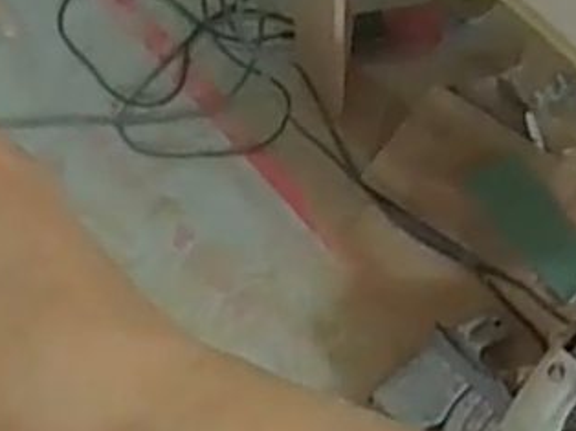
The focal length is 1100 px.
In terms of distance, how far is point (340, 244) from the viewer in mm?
1553

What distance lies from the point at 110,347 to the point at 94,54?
1.572m

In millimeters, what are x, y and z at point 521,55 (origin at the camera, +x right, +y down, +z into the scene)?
(353, -241, 1645)

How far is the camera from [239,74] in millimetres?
1665

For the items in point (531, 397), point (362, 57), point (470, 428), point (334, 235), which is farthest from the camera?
point (362, 57)

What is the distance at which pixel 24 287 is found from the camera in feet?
0.808

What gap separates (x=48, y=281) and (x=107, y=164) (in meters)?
1.460

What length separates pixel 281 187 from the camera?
1608 millimetres

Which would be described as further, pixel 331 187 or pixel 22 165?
pixel 331 187

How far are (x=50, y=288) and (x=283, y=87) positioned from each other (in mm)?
1400

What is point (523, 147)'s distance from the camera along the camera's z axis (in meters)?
1.592

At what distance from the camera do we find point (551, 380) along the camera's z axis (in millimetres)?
1037

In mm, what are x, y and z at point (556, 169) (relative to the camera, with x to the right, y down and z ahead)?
(382, -66, 1540)

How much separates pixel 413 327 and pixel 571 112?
41.7 centimetres

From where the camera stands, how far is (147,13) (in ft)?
5.911

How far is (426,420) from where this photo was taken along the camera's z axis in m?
1.368

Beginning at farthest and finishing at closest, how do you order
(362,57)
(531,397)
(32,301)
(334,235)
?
(362,57) > (334,235) > (531,397) > (32,301)

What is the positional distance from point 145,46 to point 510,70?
57.1 centimetres

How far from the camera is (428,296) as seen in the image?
1497mm

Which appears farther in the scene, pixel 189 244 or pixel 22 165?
pixel 189 244

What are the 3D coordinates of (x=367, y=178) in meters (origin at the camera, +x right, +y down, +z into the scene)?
(0.115, -0.053, 1.578)

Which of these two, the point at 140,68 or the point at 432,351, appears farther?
the point at 140,68

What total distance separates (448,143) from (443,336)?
36.1cm
